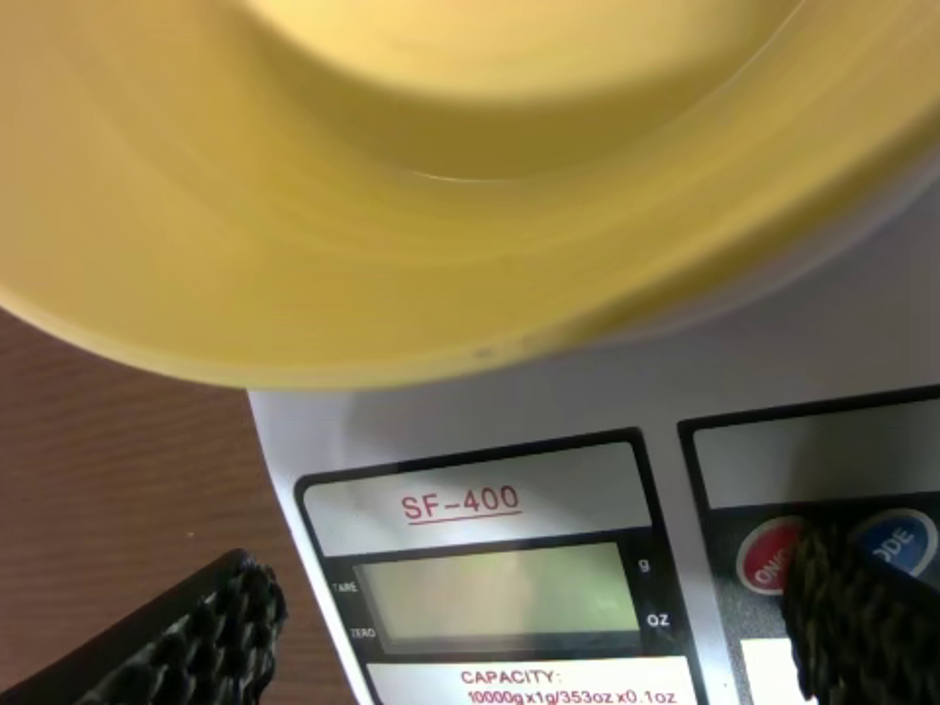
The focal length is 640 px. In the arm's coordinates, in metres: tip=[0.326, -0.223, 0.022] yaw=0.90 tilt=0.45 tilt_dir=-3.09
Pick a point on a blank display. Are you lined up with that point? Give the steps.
Blank display: at (506, 600)
Going straight down, the gripper lands at: (547, 547)
Error right in the picture ≈ -0.008 m
Error up in the picture ≈ -0.013 m
Picture right, in the arm's axes = (cos(yaw), sin(yaw)) = (cos(0.90), sin(0.90)) = (0.622, 0.783)
Picture up, in the arm's axes = (-sin(yaw), cos(yaw)) = (-0.783, 0.622)
Move = error right × picture right + error up × picture up = -0.008 × (0.622, 0.783) + (-0.013) × (-0.783, 0.622) = (0.005, -0.014) m
New position = tip + move = (0.326, -0.223) + (0.005, -0.014) = (0.331, -0.237) m
Length of the move = √(0.005² + (-0.014)²) = 0.015 m
Lined up (within 0.02 m)? 0.015 < 0.02, so yes
